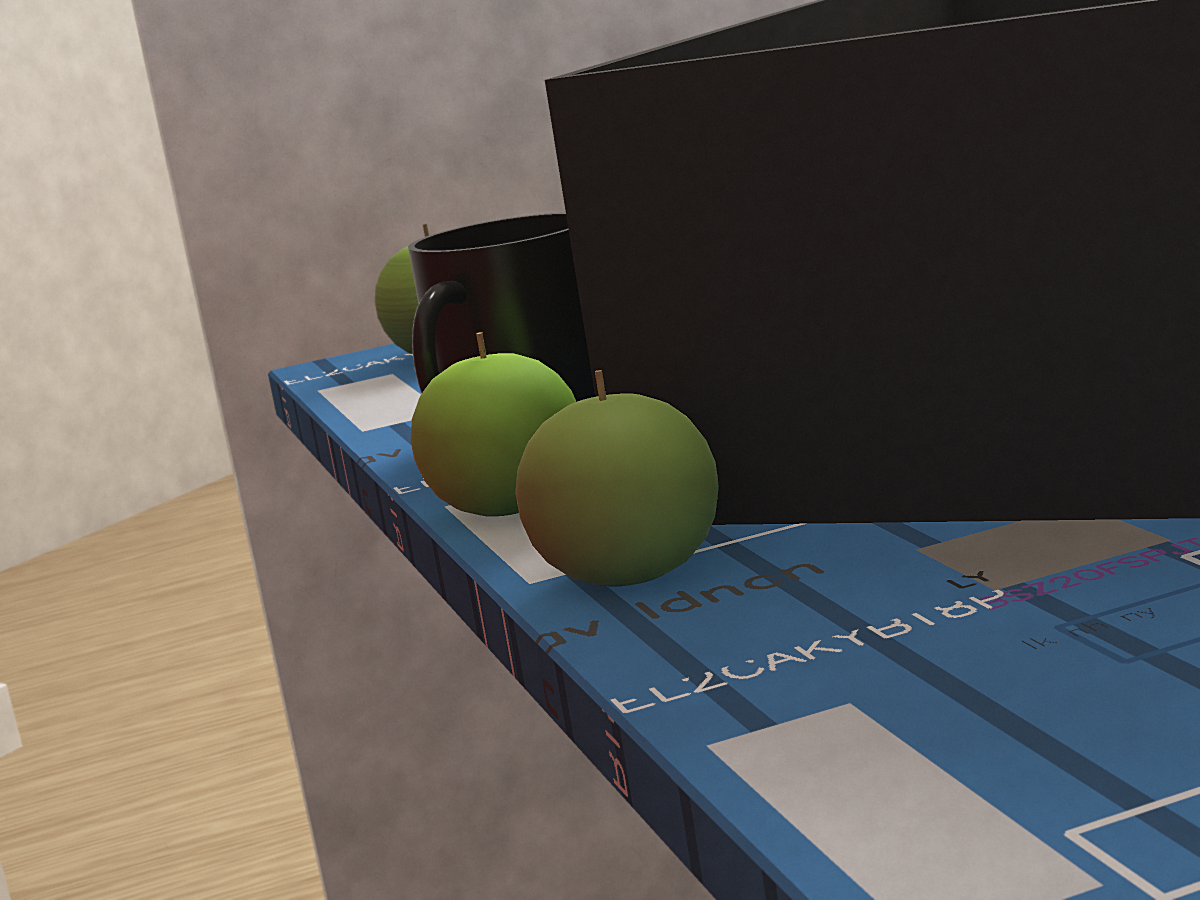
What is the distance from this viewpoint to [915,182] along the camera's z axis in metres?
0.615

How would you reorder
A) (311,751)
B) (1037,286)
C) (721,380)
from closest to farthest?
(1037,286), (721,380), (311,751)

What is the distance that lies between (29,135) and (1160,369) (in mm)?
3372

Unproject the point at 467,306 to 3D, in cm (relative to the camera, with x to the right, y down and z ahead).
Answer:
(-5.8, -6.3, 80.4)

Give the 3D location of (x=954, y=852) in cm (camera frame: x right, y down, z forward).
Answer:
(8.2, 9.3, 42.2)

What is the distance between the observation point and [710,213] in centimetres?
64.8

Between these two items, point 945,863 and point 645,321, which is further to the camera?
point 645,321

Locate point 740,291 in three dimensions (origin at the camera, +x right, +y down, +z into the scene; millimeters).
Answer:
(50, -56, 652)

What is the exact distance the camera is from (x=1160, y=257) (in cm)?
59.0

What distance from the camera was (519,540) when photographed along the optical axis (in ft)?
2.307

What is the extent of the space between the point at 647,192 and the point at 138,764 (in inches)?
82.46

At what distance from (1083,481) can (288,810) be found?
1.868m

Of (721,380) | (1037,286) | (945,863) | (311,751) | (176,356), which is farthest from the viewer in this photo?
(176,356)

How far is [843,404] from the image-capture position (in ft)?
2.130

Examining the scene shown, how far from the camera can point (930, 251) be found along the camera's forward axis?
2.034 ft

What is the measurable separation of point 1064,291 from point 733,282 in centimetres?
11.6

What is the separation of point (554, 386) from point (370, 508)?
0.568 ft

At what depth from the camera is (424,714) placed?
4.700ft

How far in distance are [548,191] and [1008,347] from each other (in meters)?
0.798

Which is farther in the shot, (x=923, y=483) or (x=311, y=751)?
(x=311, y=751)

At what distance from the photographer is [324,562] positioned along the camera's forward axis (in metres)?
1.381

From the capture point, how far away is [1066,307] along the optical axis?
607 millimetres
